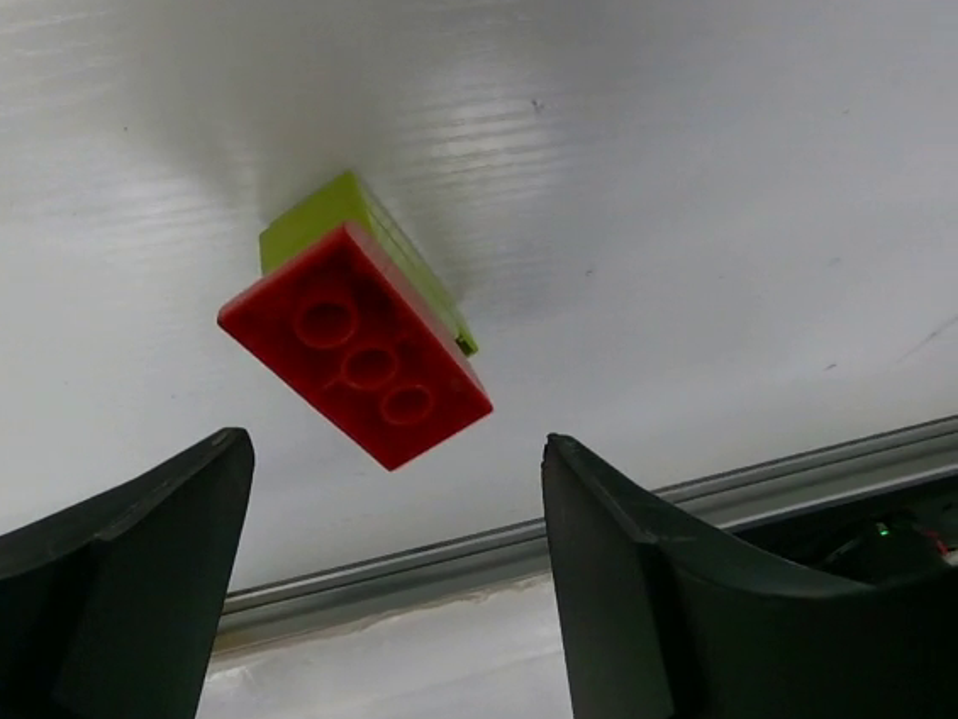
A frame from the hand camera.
- With only the camera's flash as light, would the grey strip receive less flash light than the red lego near <338, 323>?
- Yes.
- False or true: from the camera, it is false that the grey strip is left of the red lego near <338, 323>?
- True.
- Poking the red lego near <338, 323> so it drifts toward the grey strip: right or left side, as the camera sees it?
- Left.
- If you ran a tape measure from the lens to each object, which of the grey strip or the red lego near <338, 323> would give the smaller reading?
- The red lego.
